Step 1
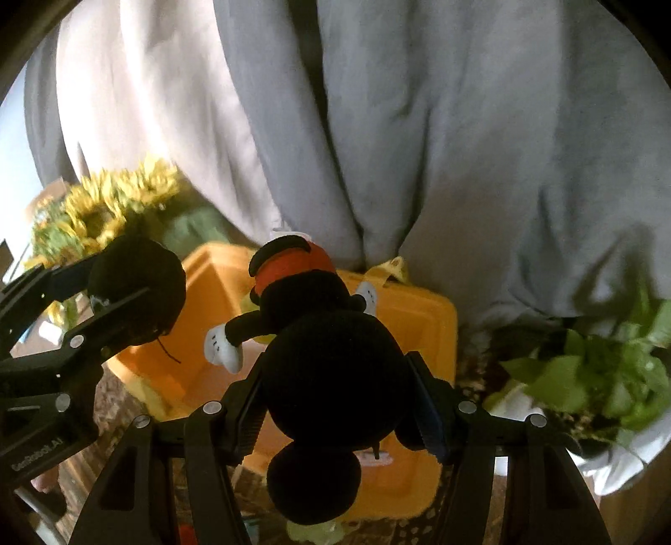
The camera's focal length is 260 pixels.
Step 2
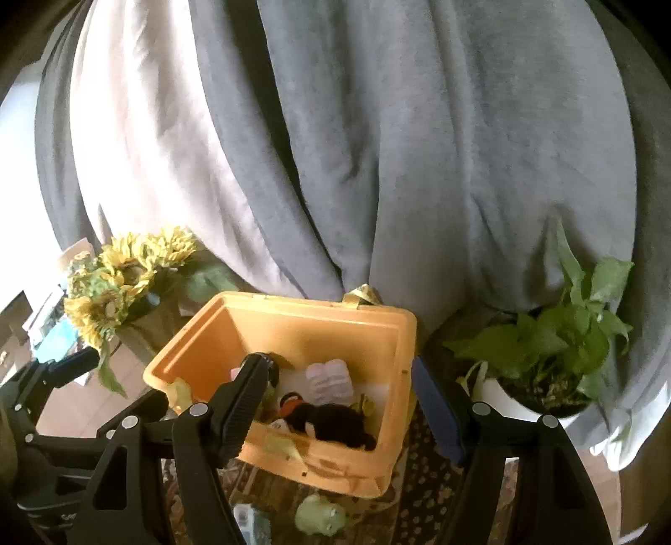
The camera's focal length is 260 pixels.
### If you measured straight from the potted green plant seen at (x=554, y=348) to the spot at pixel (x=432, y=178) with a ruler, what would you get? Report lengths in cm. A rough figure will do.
17

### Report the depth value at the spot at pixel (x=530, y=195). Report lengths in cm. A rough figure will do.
19

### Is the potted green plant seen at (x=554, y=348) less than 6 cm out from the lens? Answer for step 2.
no

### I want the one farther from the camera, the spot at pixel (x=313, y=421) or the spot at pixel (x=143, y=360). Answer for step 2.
spot at pixel (x=143, y=360)

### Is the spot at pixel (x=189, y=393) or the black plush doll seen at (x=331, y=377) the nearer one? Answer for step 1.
black plush doll seen at (x=331, y=377)

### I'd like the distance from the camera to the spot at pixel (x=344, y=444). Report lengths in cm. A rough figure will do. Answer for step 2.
23

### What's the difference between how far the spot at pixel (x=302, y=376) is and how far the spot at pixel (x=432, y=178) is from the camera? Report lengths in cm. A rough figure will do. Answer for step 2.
18

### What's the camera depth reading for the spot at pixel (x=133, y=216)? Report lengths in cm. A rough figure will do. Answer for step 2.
38

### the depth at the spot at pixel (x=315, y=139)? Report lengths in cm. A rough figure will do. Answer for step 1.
19

